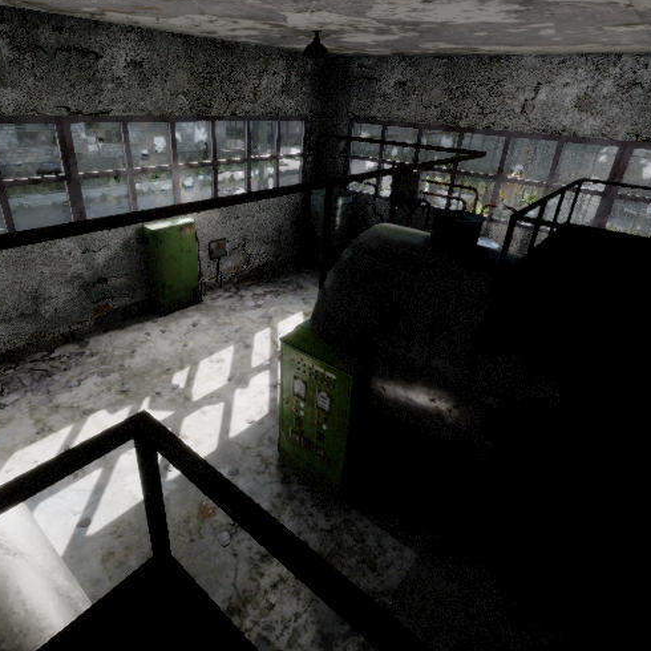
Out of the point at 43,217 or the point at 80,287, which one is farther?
the point at 43,217

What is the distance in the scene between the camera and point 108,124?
3381cm

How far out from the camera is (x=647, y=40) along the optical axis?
7796 millimetres

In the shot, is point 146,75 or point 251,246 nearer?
point 146,75

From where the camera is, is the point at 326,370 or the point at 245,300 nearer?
the point at 326,370

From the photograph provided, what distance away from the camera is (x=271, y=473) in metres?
7.23

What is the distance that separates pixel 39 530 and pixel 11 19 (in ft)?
28.8

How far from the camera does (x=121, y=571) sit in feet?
18.4

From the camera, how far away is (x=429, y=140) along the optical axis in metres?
45.0

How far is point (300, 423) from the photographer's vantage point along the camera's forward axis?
6.69 meters

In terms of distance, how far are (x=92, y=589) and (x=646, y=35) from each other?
11924 mm

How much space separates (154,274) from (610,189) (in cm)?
1181

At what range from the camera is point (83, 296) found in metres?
10.1

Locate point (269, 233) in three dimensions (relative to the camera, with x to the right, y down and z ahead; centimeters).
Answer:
(-201, -323, 1453)

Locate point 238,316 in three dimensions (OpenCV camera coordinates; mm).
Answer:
(-2497, -261, 11904)

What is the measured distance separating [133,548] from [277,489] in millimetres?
2179

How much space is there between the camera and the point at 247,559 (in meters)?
5.92

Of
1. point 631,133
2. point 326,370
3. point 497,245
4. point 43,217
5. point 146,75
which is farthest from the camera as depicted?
point 43,217

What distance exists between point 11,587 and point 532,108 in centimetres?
1331

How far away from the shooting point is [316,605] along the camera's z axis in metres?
5.52

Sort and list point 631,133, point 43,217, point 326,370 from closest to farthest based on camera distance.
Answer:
point 326,370 < point 631,133 < point 43,217

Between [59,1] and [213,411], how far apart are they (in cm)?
759

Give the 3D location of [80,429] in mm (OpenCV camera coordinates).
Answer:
(-4526, 1905, 7702)
